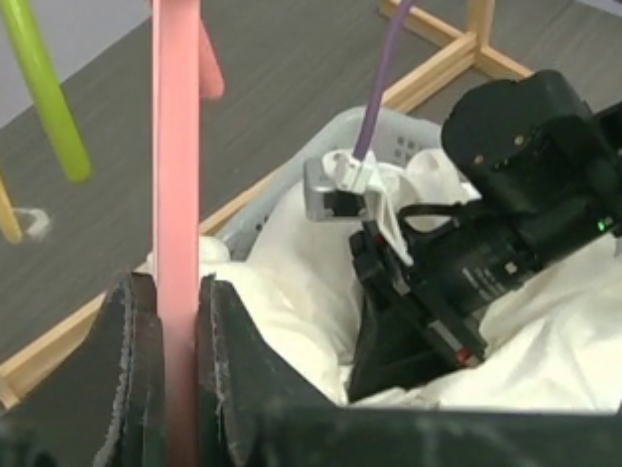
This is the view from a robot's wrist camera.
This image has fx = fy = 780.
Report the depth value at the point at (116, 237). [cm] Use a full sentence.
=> Looking through the camera, the point at (116, 237) is about 74.8 cm away.
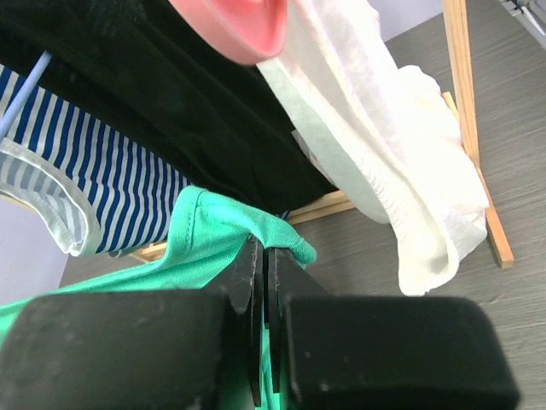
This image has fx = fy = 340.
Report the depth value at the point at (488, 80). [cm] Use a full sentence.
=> Looking through the camera, the point at (488, 80) is about 49.9 cm away.
